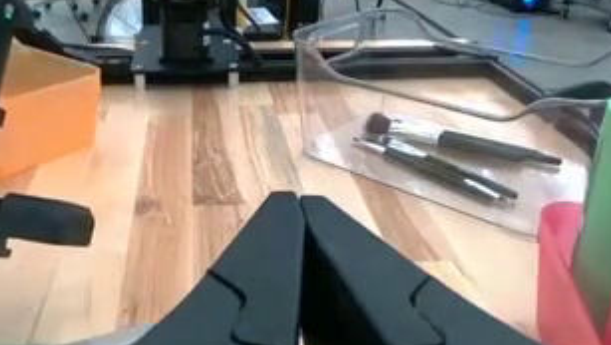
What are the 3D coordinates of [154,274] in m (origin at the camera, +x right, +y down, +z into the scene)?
(-0.095, 0.063, 0.406)

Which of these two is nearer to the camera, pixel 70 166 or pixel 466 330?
pixel 466 330

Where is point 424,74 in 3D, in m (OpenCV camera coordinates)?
(0.141, -0.119, 0.793)

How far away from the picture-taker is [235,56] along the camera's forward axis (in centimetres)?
74.5

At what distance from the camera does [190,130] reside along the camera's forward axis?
0.615 m

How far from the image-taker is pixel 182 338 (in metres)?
0.062

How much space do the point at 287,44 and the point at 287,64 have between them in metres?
0.077

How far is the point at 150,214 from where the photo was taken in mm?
470

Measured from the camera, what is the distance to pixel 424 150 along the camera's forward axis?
57.9cm

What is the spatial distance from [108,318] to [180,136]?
0.260 metres

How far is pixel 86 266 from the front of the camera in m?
0.409

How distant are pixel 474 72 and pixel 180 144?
0.401m

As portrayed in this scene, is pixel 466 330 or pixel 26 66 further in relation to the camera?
pixel 26 66

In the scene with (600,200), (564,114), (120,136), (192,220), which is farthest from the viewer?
(564,114)

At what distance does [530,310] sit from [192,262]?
0.673ft

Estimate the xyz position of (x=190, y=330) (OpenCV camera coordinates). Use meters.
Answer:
(-0.011, 0.015, 0.063)

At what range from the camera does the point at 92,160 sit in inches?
21.50

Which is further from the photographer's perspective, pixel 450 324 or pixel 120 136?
pixel 120 136

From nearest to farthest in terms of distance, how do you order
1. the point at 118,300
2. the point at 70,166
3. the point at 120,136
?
the point at 118,300, the point at 70,166, the point at 120,136

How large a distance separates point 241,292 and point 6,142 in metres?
0.482

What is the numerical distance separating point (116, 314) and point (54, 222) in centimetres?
8.7

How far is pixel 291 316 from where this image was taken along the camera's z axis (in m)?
0.068

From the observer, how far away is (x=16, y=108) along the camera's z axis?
0.489 m
